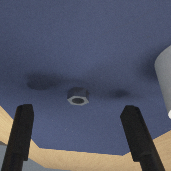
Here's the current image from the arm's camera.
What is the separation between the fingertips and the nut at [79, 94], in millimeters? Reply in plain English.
Measured from the fingertips, the nut at [79, 94] is 16 mm away.

